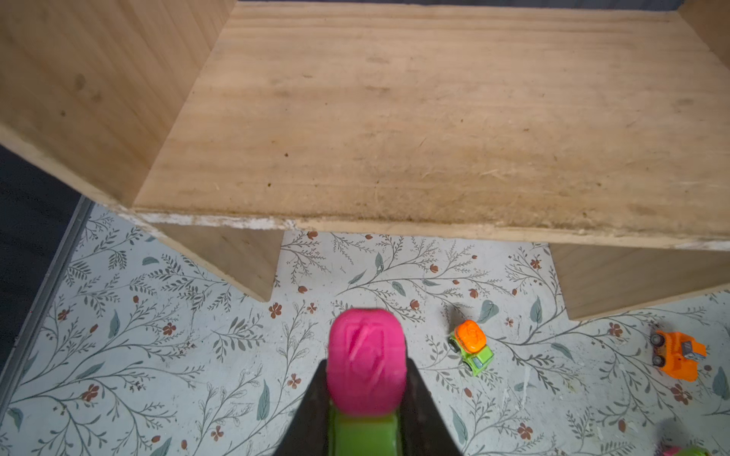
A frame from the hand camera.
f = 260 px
The range from the camera to point (346, 348) is 3.2in.
By my estimate, point (200, 135) is 6.1in from the camera.
In camera coordinates, point (217, 291) has a depth of 13.0in.
From where the picture was taken, point (160, 214) is about 5.3in away.
In this image, the depth of point (332, 109) is roughly 6.5in.
In this image, the depth of point (433, 244) is roughly 14.1in.
